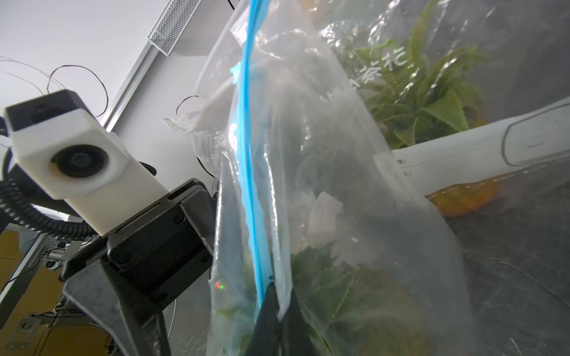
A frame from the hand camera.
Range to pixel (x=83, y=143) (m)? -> 0.10 meters
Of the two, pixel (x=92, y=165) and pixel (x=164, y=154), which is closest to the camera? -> Pixel (x=92, y=165)
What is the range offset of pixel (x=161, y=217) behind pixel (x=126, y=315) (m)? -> 0.04 meters
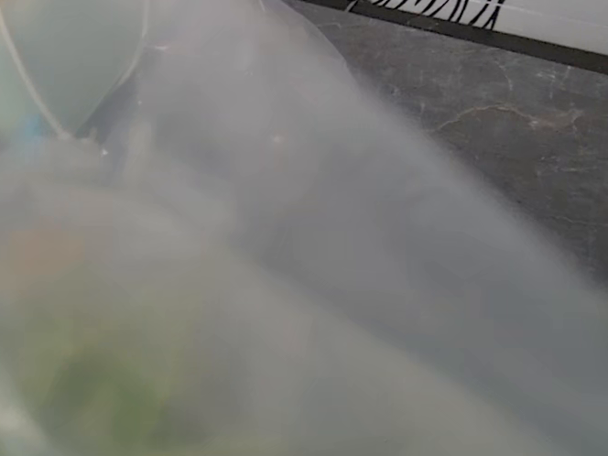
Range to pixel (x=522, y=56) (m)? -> 0.62 meters
